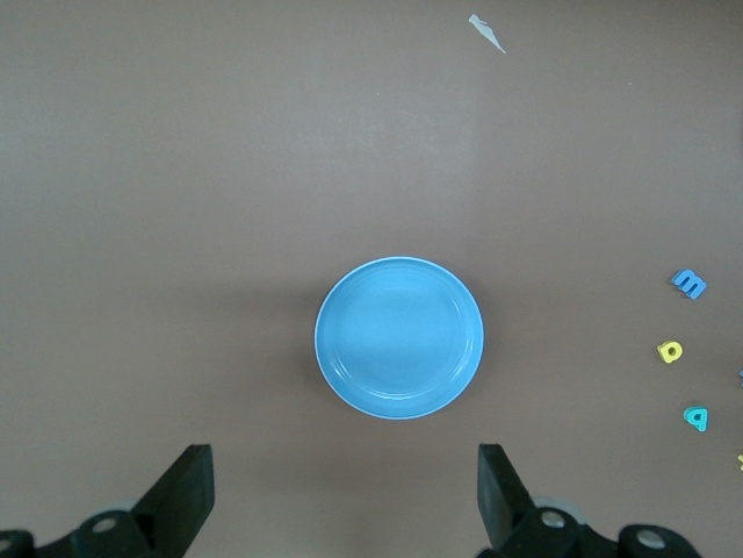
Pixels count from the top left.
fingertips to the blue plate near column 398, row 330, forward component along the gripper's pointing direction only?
37.4 centimetres forward.

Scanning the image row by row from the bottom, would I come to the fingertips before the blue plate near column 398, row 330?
Yes.

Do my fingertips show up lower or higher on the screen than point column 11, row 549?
In the camera image, the fingertips appear higher than point column 11, row 549.

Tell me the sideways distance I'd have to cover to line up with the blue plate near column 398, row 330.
My estimate is 3.8 centimetres to the right.

